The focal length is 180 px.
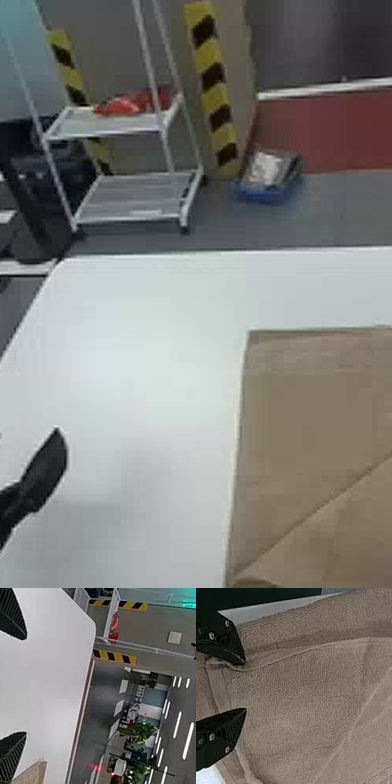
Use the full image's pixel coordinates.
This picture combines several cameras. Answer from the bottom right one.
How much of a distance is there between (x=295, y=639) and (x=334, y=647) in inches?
2.25

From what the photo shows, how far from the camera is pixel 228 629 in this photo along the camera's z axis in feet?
0.53

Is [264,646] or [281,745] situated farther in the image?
[281,745]

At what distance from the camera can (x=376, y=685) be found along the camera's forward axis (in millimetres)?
279

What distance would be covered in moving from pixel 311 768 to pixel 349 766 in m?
0.08

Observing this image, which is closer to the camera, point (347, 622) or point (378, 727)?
point (347, 622)

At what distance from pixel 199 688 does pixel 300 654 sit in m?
0.12

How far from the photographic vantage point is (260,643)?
206 mm

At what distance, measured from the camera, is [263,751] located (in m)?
0.25

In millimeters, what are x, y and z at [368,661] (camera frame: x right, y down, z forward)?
(115, -38, 263)

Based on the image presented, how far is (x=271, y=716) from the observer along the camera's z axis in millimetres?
238

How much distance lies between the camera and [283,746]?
0.840 feet

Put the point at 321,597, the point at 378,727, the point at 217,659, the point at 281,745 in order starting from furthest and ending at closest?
the point at 378,727
the point at 281,745
the point at 321,597
the point at 217,659

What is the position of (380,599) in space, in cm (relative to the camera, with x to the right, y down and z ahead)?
(12.2, -12.3, 24.0)

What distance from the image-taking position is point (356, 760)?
32.1 centimetres

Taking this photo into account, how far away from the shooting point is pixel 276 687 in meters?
0.23

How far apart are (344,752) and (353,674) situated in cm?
14.1
